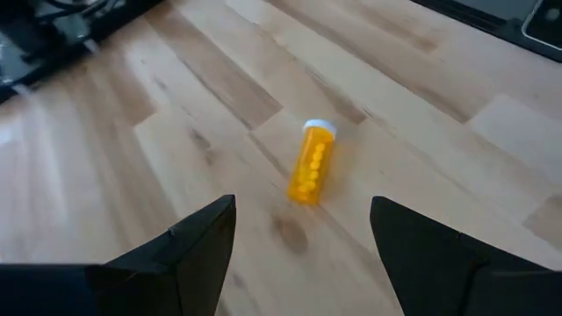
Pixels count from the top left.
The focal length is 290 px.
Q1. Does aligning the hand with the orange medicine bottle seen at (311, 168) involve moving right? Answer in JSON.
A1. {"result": true}

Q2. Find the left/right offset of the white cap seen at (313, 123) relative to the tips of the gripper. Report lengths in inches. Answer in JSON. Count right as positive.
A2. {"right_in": 0.5}

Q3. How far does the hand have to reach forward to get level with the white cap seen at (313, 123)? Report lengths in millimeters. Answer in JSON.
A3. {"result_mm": 123}

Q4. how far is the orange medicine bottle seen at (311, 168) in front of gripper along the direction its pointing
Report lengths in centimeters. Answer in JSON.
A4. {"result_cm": 10.4}

